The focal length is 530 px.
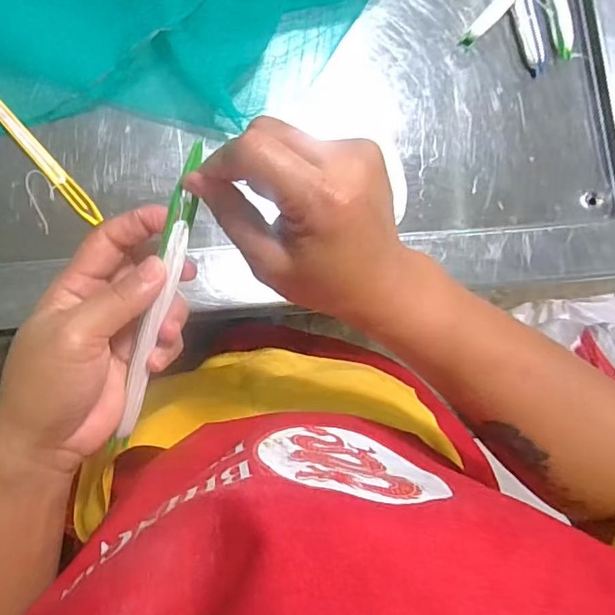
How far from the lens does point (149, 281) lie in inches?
10.12

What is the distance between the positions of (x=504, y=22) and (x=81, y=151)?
417 mm

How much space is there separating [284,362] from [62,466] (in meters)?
0.252

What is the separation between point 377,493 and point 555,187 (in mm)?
417

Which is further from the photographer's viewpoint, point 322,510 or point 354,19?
point 354,19

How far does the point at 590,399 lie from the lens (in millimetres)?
295

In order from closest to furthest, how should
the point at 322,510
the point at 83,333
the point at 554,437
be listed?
the point at 322,510, the point at 83,333, the point at 554,437

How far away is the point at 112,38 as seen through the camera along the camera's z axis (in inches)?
16.69

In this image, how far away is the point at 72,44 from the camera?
422mm

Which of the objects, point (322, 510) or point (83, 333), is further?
point (83, 333)

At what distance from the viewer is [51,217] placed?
42.3cm

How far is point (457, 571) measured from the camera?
0.199m

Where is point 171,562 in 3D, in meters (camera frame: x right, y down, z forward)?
(-0.054, 0.099, 0.208)

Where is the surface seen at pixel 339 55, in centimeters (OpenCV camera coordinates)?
(2.8, -23.7, 49.7)

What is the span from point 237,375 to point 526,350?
0.235m

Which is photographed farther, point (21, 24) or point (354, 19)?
point (354, 19)

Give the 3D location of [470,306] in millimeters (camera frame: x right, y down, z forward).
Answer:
(81, -1, 286)

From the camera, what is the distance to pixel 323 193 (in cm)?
21.6

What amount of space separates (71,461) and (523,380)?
0.232 meters

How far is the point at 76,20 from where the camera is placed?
1.376 ft

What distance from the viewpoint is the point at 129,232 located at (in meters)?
0.261

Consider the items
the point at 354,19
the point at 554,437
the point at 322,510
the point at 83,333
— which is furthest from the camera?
the point at 354,19

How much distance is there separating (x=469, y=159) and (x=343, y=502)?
0.396 m
